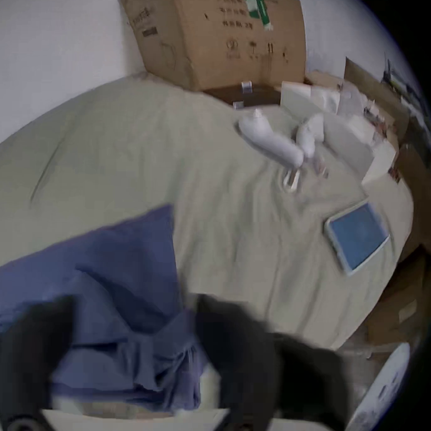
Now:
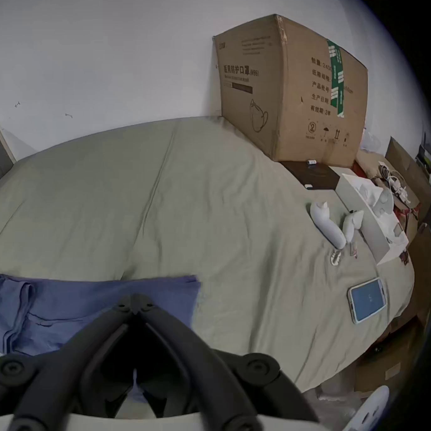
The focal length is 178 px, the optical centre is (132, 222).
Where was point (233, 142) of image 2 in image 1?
[147, 88]
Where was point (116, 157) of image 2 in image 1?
[30, 142]
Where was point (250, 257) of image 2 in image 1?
[140, 202]
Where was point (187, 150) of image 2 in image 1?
[94, 111]
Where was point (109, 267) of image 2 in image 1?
[2, 253]
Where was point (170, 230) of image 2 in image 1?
[53, 197]
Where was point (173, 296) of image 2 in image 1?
[41, 271]
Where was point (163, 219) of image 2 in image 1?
[49, 188]
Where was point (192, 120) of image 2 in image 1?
[113, 82]
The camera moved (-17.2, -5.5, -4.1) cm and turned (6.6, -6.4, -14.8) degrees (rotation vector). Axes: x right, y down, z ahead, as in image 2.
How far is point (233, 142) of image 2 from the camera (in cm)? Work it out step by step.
In image 1: (147, 88)
Lens distortion: too large to triangulate
Estimated depth: about 58.0 cm
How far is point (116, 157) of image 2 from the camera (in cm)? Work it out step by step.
In image 1: (30, 142)
Lens distortion: too large to triangulate
Estimated depth: about 65.7 cm
